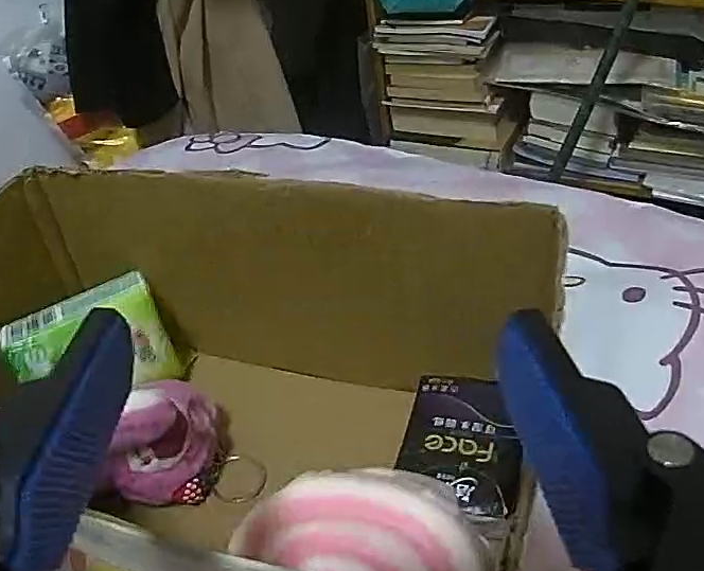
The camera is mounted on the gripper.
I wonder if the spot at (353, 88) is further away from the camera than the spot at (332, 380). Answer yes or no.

Yes.

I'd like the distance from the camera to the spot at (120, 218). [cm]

28.5

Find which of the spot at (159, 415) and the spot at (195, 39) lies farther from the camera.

spot at (195, 39)

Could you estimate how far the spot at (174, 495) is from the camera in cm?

26.1

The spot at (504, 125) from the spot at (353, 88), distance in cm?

29.2

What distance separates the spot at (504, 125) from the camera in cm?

105.8

